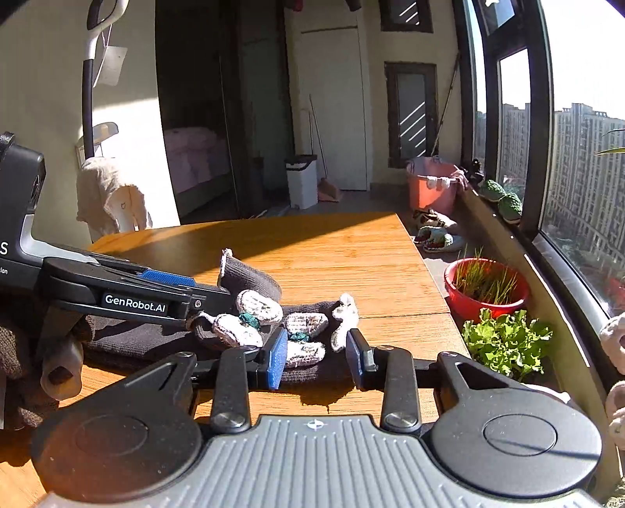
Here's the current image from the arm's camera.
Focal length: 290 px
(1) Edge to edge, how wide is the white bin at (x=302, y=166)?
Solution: 23.3 cm
